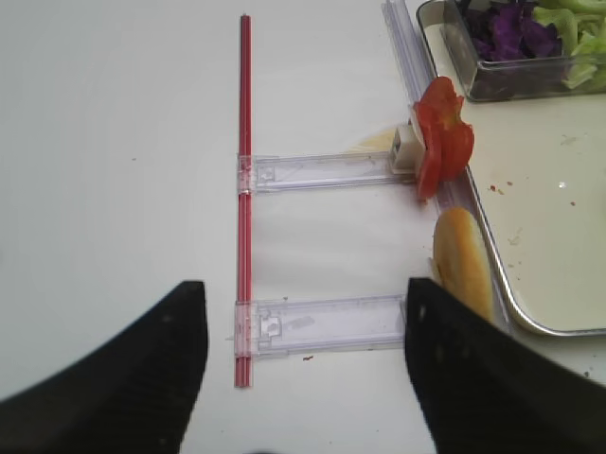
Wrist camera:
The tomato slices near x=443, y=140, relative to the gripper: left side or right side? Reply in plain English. To reach the tomato slices near x=443, y=140, the hand has to go right.
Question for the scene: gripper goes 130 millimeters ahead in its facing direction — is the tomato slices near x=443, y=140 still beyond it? yes
